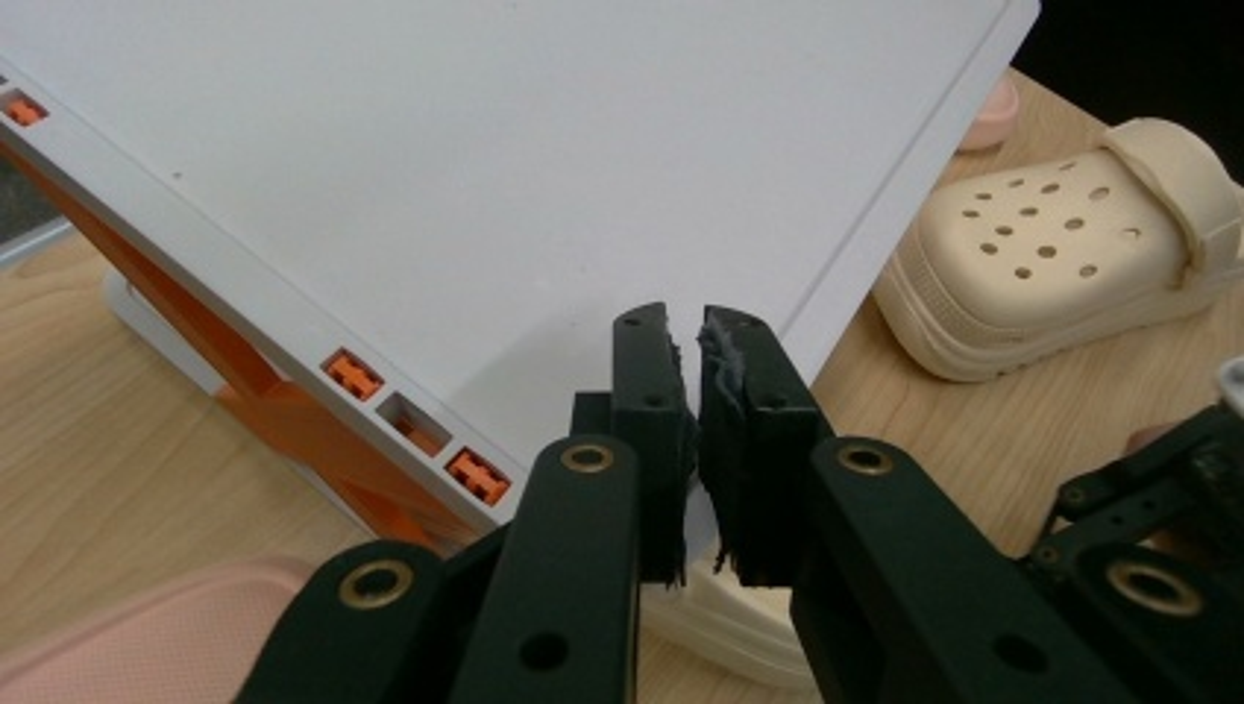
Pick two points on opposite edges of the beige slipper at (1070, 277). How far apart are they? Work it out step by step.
Actual size ≈ 10.0 cm
Edge pixels: (1032, 168), (1091, 337)
Size in the image = sqrt((1091 - 1032)^2 + (337 - 168)^2) = 179 px
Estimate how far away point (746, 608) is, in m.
0.23
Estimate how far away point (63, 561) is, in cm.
22.9
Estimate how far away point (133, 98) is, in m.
0.12
